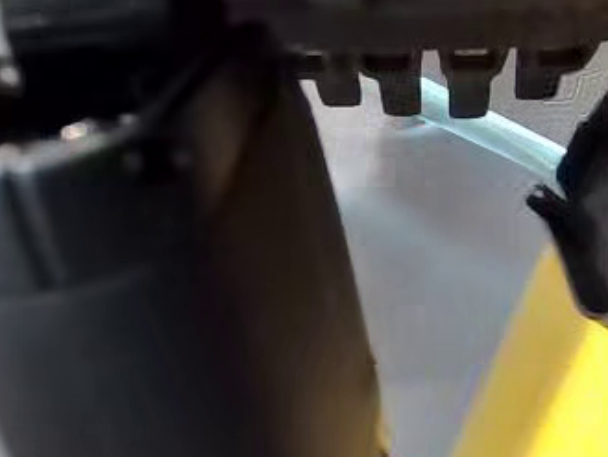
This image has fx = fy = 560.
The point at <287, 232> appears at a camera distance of 7 centimeters.
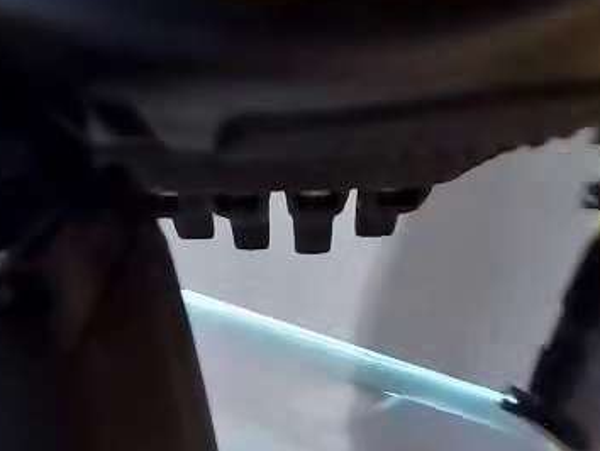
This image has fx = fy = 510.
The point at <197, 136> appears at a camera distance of 6 centimeters.
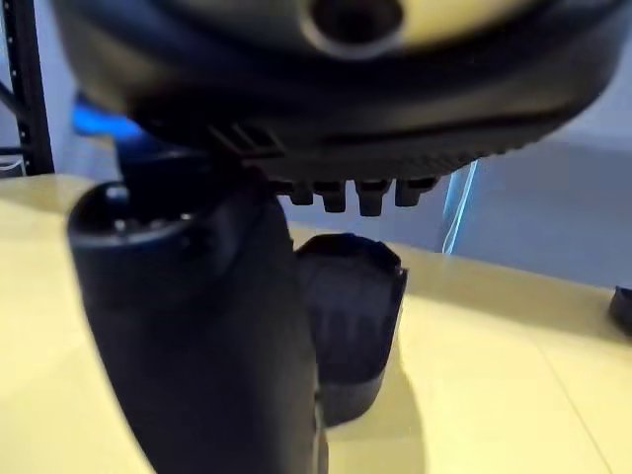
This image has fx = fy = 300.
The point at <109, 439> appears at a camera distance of 15 centimeters.
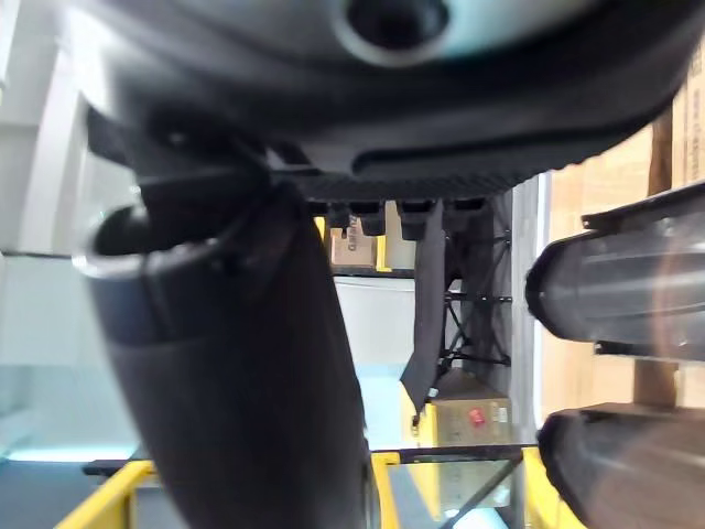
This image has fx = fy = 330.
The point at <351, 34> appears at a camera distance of 4 centimeters.
